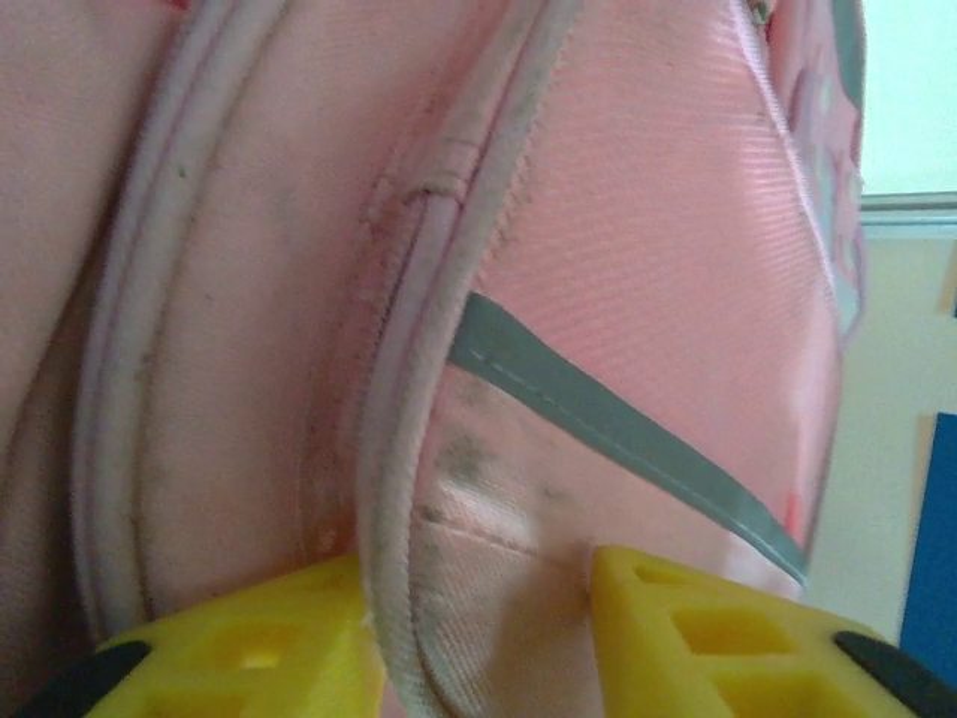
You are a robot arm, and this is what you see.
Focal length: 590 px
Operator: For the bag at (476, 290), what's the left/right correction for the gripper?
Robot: 2 mm left
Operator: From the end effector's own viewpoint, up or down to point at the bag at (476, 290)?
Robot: Up
